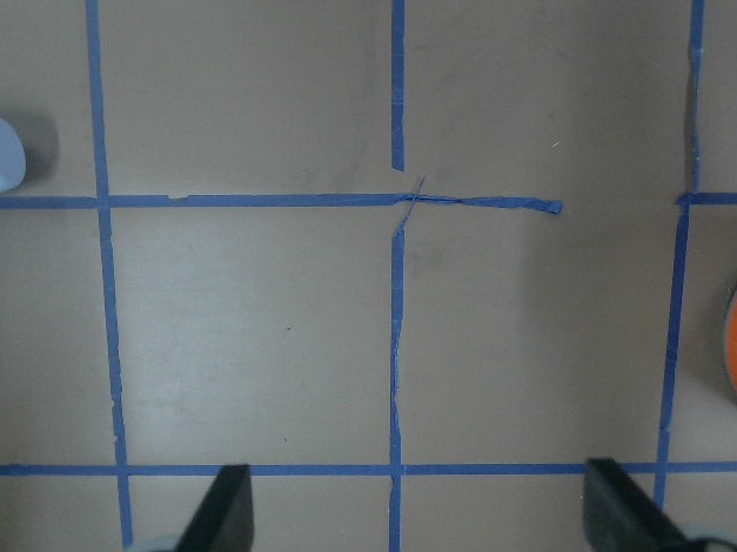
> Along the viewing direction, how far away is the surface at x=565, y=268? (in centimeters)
46.5
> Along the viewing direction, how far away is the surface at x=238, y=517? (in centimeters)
13.2
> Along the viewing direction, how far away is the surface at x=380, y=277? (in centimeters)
46.7
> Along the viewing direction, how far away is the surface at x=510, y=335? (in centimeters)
47.4
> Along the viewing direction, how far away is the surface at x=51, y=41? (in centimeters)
43.9
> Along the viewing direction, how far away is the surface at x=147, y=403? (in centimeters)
48.7
